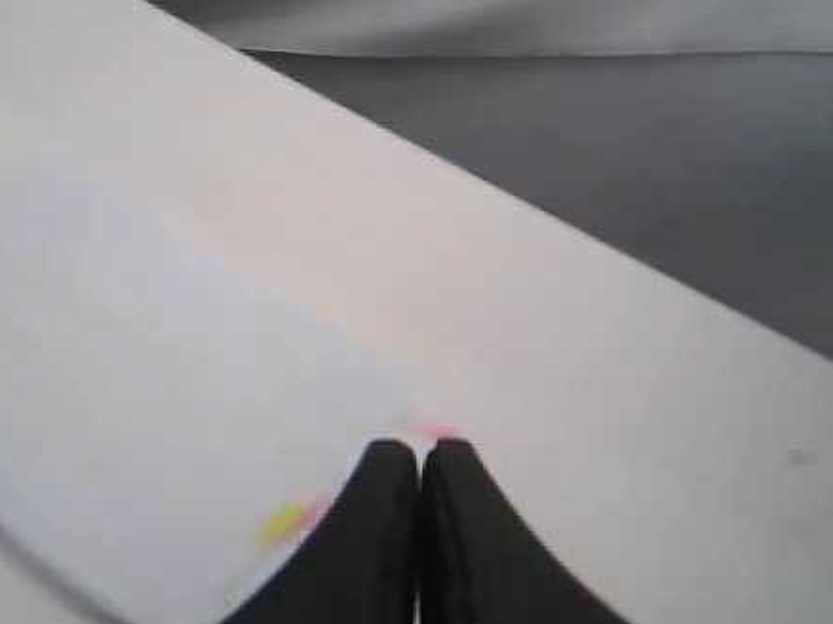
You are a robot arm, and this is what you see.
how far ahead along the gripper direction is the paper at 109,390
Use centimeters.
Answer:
36.6cm.
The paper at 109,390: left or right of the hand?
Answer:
Left.
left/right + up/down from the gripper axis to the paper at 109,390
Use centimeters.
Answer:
16.0cm to the left / 15.6cm down.
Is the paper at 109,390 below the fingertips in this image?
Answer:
No.
